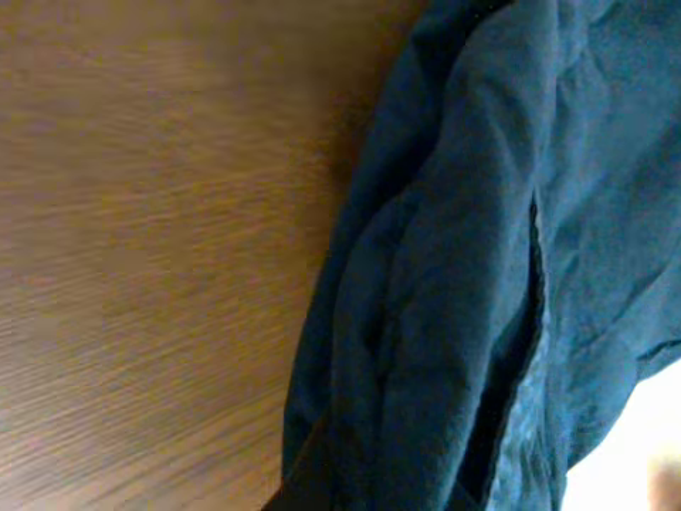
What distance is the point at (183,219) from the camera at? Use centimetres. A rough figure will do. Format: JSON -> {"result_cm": 14}
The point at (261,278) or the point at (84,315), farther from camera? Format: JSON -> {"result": "point at (261,278)"}
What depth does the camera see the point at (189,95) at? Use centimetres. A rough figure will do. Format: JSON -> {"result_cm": 14}
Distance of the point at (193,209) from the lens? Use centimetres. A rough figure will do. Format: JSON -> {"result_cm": 15}
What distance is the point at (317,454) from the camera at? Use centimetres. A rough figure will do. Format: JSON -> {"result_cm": 7}
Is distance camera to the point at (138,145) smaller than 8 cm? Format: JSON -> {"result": false}
